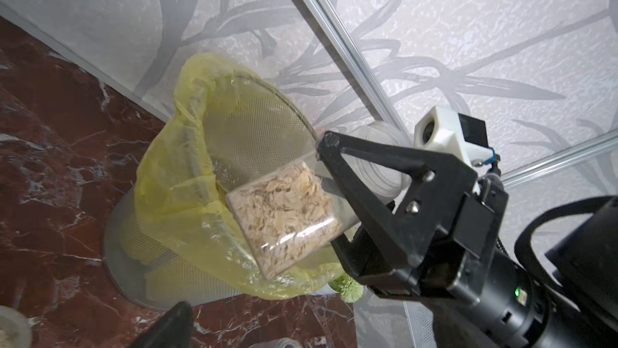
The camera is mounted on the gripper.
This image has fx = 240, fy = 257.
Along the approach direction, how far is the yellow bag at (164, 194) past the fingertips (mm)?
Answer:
103
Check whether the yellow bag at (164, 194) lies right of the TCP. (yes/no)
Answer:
no
